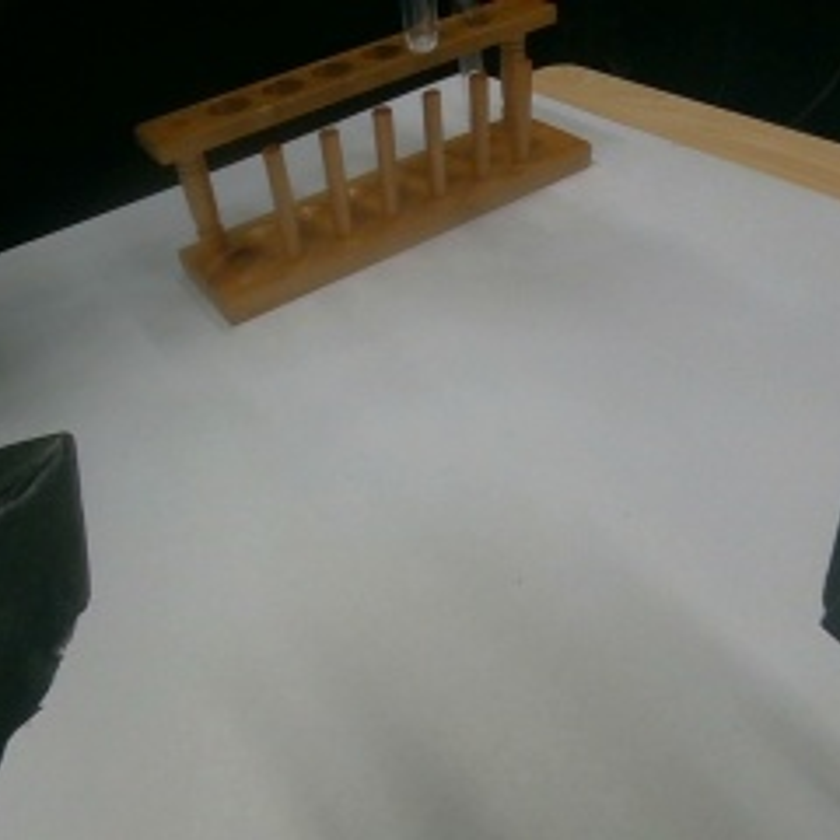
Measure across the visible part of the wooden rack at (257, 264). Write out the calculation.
Actual size: about 20.5 cm
Edges: (193, 221), (530, 103)
Size in the image = sqrt((530 - 193)^2 + (221 - 103)^2) = 357 px
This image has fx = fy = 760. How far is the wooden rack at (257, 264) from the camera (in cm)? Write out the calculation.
Distance = focal length * actual size / size in the image = 760 * 20.5 / 357 = 43.6 cm
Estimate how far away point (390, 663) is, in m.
0.24
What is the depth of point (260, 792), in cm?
21.5
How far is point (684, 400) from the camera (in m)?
0.30
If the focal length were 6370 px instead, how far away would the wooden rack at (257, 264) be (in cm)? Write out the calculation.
Distance = focal length * actual size / size in the image = 6370 * 20.5 / 357 = 365.8 cm
